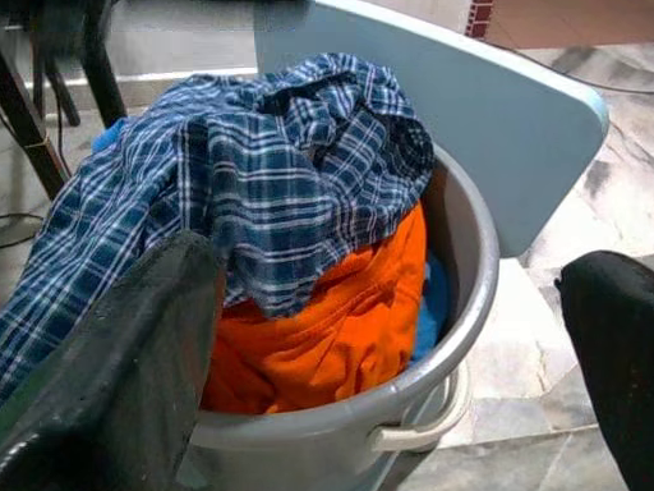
Determine whether the point at (x=351, y=12) or the point at (x=156, y=119) is closer to the camera. The point at (x=156, y=119)
Tell me how far into the scene the grey bucket at (x=459, y=284) sits, measured from the camera. Not visible? Then just say can't see it. 42.5 cm
Is a blue plaid shirt visible? Answer yes or no. Yes
Let me know the depth of the point at (x=253, y=331). 32.3 cm
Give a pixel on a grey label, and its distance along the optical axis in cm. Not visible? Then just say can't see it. can't see it
